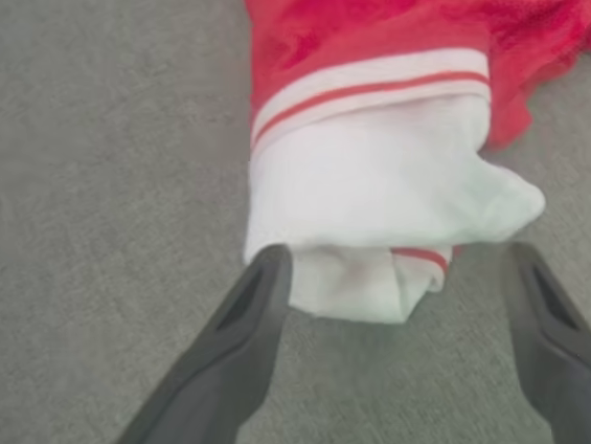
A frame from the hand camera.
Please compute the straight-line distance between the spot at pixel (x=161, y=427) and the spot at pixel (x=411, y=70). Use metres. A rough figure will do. About 0.11 m.
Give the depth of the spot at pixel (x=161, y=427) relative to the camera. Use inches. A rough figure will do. About 3 in.
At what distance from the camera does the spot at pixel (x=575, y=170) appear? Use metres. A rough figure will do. About 0.18 m.
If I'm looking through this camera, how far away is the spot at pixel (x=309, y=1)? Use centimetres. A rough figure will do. About 17 cm.
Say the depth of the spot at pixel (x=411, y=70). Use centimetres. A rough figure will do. About 15 cm.
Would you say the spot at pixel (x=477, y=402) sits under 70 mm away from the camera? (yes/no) No.
